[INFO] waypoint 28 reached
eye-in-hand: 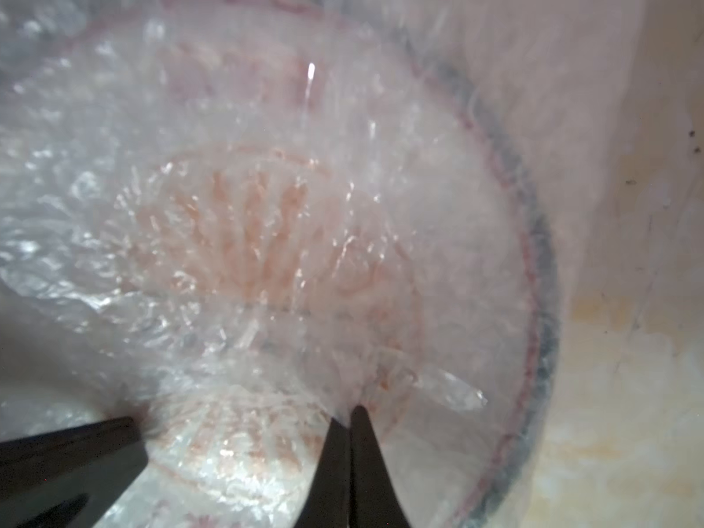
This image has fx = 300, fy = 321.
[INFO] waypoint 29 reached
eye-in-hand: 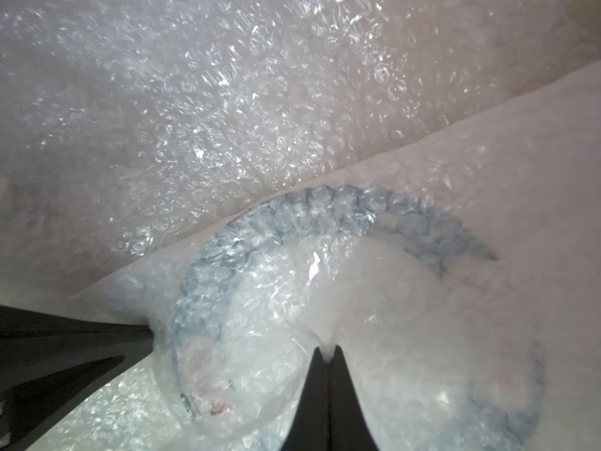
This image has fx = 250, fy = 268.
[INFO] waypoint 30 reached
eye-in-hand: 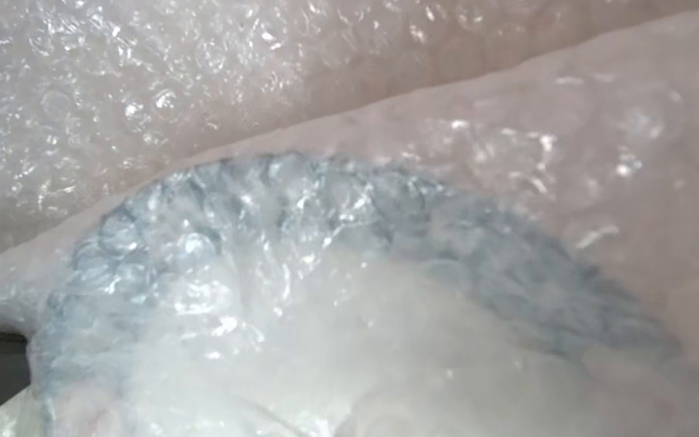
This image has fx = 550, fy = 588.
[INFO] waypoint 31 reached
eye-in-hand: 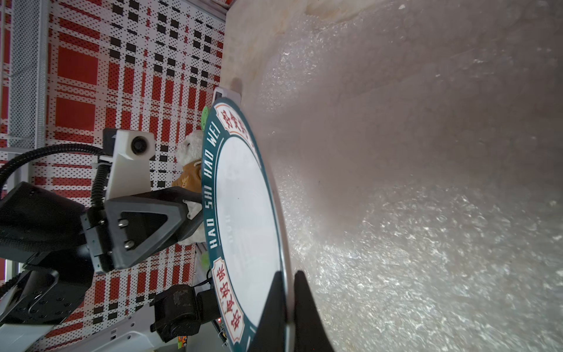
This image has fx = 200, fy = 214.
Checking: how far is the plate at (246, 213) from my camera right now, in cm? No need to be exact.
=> 17cm or so.
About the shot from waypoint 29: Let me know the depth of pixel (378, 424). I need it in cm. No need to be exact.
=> Its depth is about 14cm.
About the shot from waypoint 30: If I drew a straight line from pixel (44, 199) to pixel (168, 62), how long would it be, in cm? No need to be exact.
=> Looks like 6cm.
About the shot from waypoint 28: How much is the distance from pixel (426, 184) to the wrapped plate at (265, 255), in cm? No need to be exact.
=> ~5cm
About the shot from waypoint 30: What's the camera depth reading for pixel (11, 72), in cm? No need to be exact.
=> It's 18cm away.
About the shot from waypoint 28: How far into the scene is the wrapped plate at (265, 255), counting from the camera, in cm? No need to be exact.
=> It's 9cm away.
